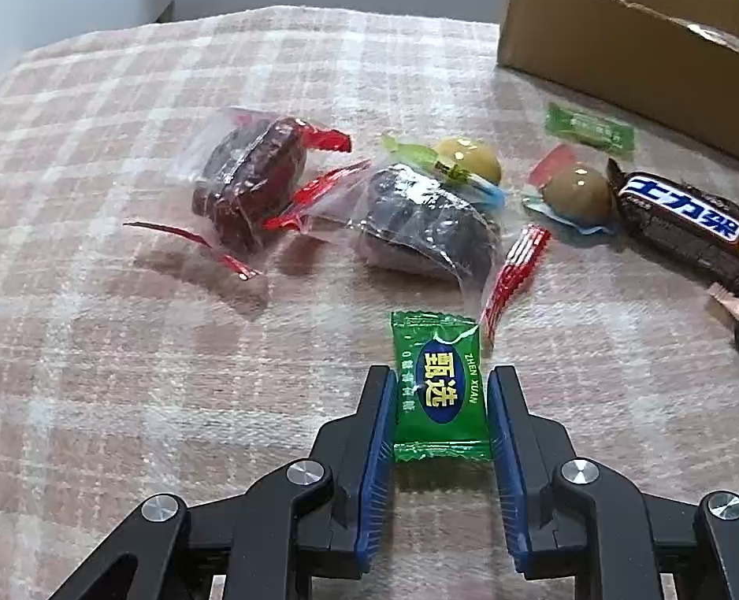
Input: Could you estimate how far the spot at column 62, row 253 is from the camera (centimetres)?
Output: Approximately 16.6 centimetres.
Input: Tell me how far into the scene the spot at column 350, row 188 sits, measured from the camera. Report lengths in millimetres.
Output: Approximately 154 millimetres.
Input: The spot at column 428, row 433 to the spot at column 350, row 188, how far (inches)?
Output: Approximately 3.2 inches.
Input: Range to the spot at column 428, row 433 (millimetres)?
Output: Approximately 122 millimetres.
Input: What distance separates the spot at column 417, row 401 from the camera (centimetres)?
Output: Approximately 12.4 centimetres.
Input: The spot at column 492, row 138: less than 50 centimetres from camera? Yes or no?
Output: Yes.
